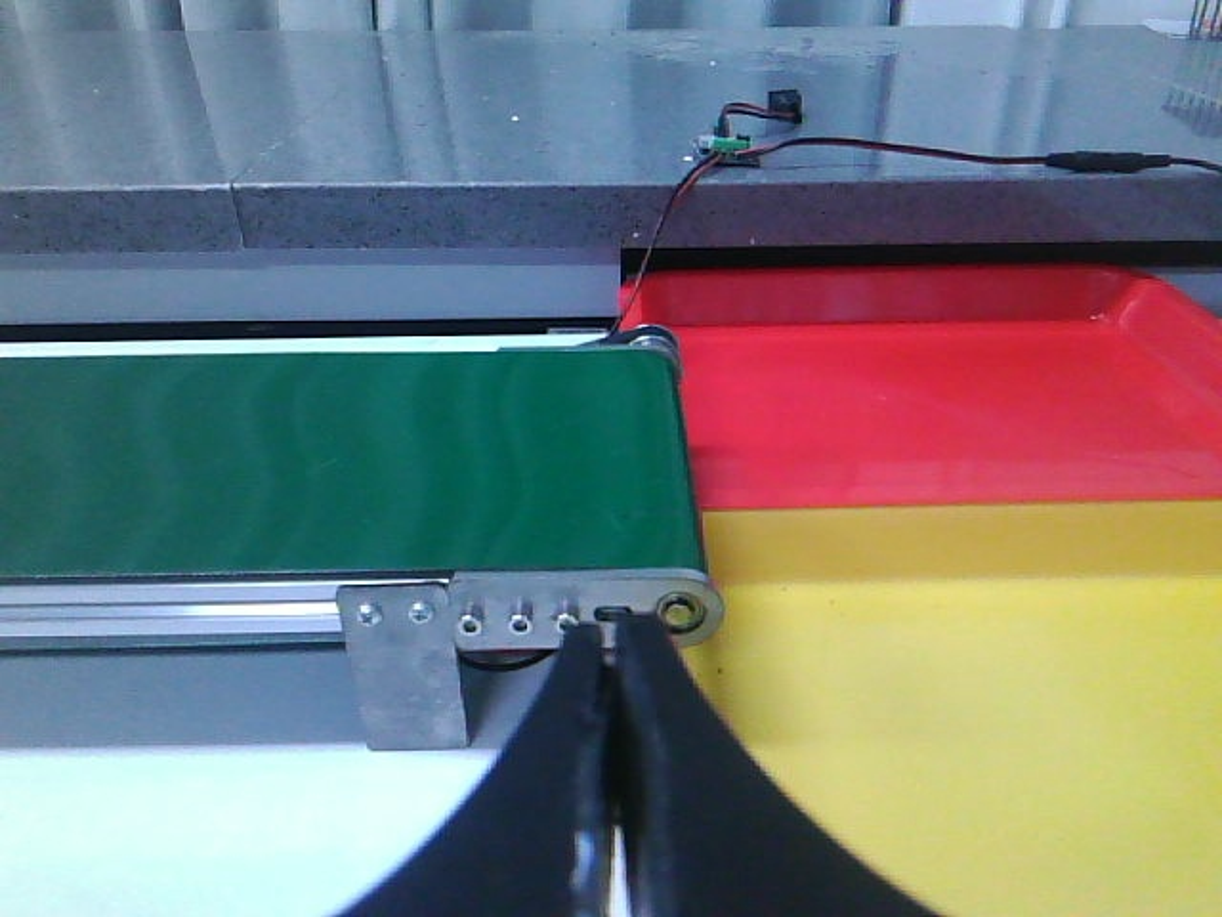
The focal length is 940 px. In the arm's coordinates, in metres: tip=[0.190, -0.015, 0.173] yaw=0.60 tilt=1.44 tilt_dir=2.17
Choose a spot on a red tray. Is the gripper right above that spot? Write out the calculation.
Red tray: pixel (871, 386)
Spot straight below the gripper: below the image
Error right in the image ~ 0.139 m
Error up in the image ~ 0.385 m
Image right, in the arm's axes = (cos(yaw), sin(yaw)) = (cos(0.60), sin(0.60)) = (0.825, 0.565)
Image up, in the arm's axes = (-sin(yaw), cos(yaw)) = (-0.565, 0.825)
Move = error right * image right + error up * image up = 0.139 * (0.825, 0.565) + 0.385 * (-0.565, 0.825) = (-0.103, 0.396) m
New position = tip + move = (0.190, -0.015) + (-0.103, 0.396) = (0.087, 0.381) m
Length of the move = sqrt((-0.103)**2 + 0.396**2) = 0.409 m
Lined up (within 0.02 m)? 0.409 >= 0.02, so no
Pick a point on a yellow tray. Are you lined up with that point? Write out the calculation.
Yellow tray: pixel (978, 686)
Spot straight below the gripper: below the image
Error right in the image ~ 0.123 m
Error up in the image ~ 0.163 m
Image right, in the arm's axes = (cos(yaw), sin(yaw)) = (cos(0.60), sin(0.60)) = (0.825, 0.565)
Image up, in the arm's axes = (-sin(yaw), cos(yaw)) = (-0.565, 0.825)
Move = error right * image right + error up * image up = 0.123 * (0.825, 0.565) + 0.163 * (-0.565, 0.825) = (0.009, 0.204) m
New position = tip + move = (0.190, -0.015) + (0.009, 0.204) = (0.199, 0.189) m
Length of the move = sqrt(0.009**2 + 0.204**2) = 0.204 m
Lined up (within 0.02 m)? 0.204 >= 0.02, so no
